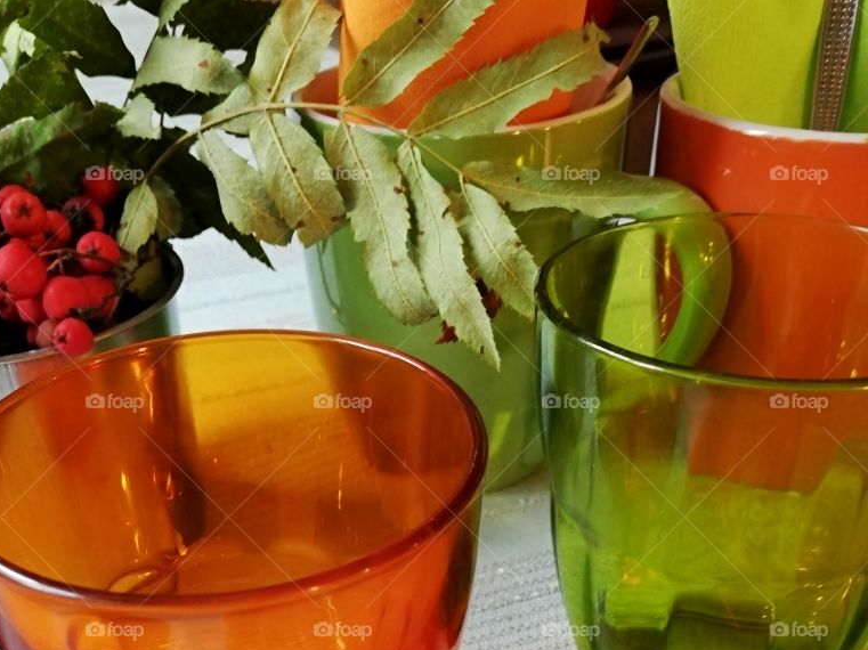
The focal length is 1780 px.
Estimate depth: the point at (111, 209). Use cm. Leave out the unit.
36.6
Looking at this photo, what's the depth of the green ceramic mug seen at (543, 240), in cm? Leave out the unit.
36.8
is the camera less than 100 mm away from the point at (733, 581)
No
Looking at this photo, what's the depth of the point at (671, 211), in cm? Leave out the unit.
34.9
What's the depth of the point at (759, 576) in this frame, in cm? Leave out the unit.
32.3
